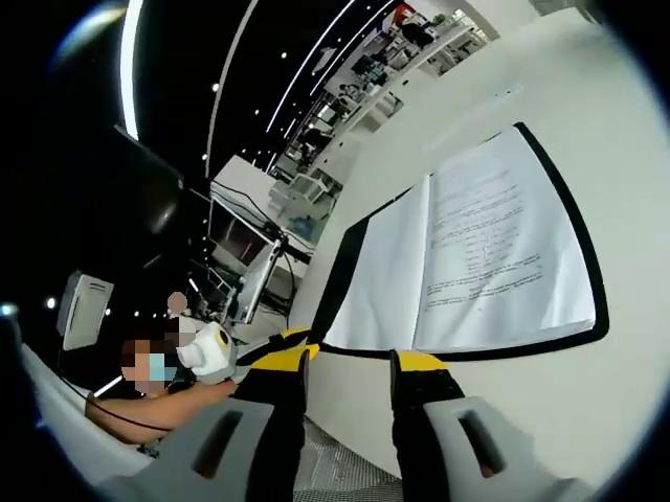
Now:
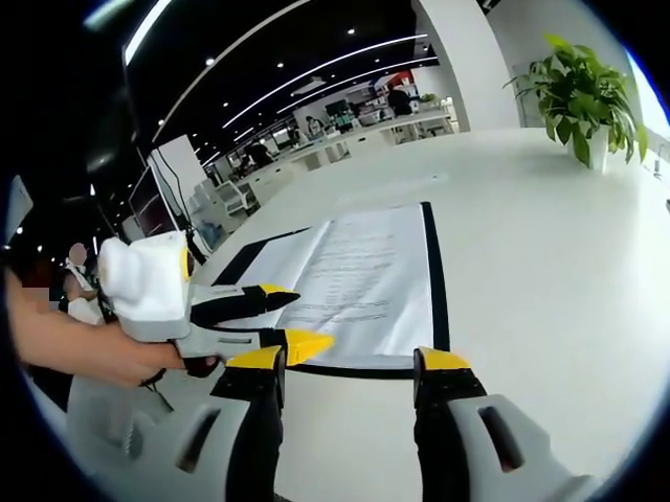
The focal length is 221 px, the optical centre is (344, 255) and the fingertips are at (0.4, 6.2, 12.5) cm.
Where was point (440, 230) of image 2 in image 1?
[550, 152]
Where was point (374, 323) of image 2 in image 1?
[532, 287]
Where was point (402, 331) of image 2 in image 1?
[565, 293]
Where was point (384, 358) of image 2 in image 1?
[552, 330]
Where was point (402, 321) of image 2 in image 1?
[562, 279]
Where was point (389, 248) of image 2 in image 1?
[512, 187]
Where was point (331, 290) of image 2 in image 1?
[468, 257]
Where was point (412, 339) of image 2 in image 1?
[578, 300]
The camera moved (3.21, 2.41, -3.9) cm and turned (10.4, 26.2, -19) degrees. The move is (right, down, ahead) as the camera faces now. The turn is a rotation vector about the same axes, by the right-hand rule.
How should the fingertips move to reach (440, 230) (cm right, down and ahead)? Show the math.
Same point in image 1: (550, 152)
Lens distortion: too large to triangulate
Depth by eye ≈ 30.5 cm
Right of the camera ≈ 14.3 cm
Down from the camera ≈ -3.7 cm
Offset = (right, down, depth) - fingertips = (14.3, -3.7, 30.5) - (0.4, 6.2, 12.5) = (13.9, -9.9, 18.0) cm
Would closing now pinch that exact spot? no
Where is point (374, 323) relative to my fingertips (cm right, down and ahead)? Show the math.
Same point in image 1: (532, 287)
Lens distortion: too large to triangulate
Depth by eye ≈ 20.6 cm
Right of the camera ≈ 2.9 cm
Down from the camera ≈ 6.6 cm
Offset = (right, down, depth) - fingertips = (2.9, 6.6, 20.6) - (0.4, 6.2, 12.5) = (2.5, 0.4, 8.1) cm
Would closing now pinch that exact spot? no
